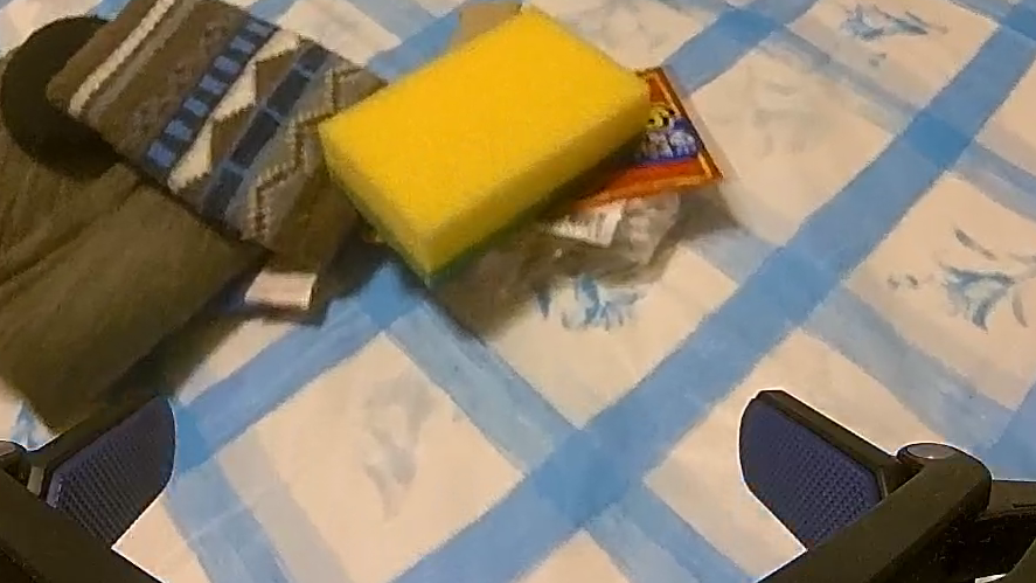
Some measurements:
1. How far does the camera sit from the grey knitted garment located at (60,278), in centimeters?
31.4
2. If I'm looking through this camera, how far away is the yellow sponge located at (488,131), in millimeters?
322
